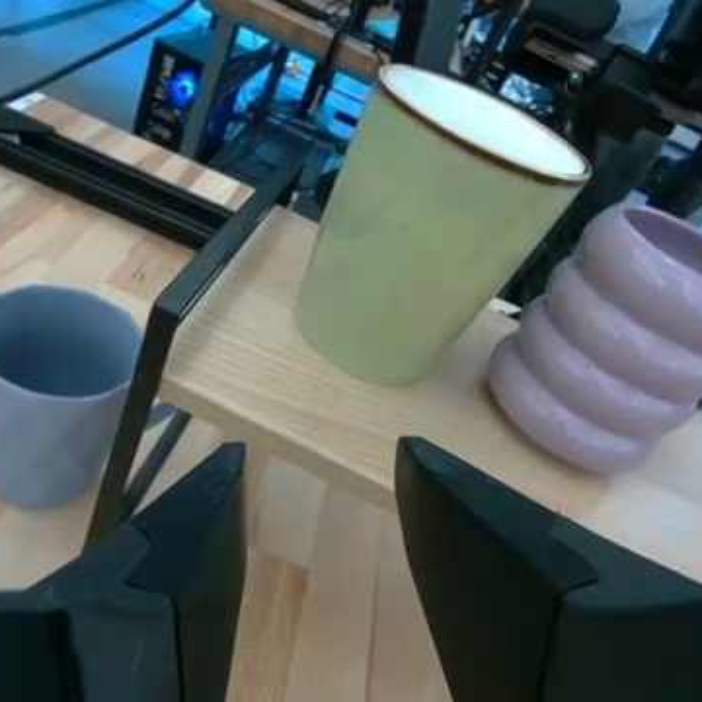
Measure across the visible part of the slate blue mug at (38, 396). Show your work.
Real size ≈ 12.1 cm
Opposite edges: (12, 503), (65, 288)
Apparent size = √((65 − 12)² + (503 − 288)²) = 221 px
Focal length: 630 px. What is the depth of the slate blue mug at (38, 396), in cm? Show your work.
Distance = focal length × real size ÷ apparent size = 630 × 12.1 ÷ 221 = 34.5 cm
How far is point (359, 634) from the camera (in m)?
0.367
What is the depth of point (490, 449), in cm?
29.2
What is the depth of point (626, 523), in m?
0.287
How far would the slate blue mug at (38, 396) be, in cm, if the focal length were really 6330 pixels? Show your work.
Distance = focal length × real size ÷ apparent size = 6330 × 12.1 ÷ 221 = 346.6 cm
